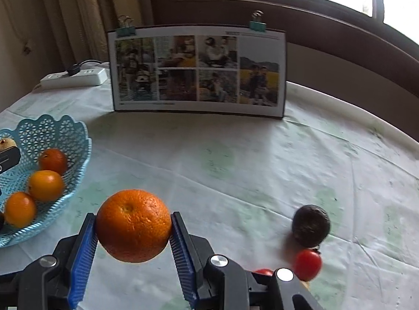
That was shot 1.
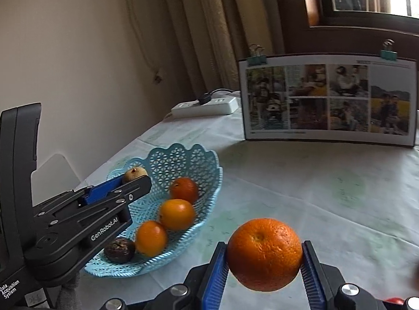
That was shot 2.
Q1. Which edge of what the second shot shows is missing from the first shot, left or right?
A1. left

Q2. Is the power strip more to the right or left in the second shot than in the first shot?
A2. right

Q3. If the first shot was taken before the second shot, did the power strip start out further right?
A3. no

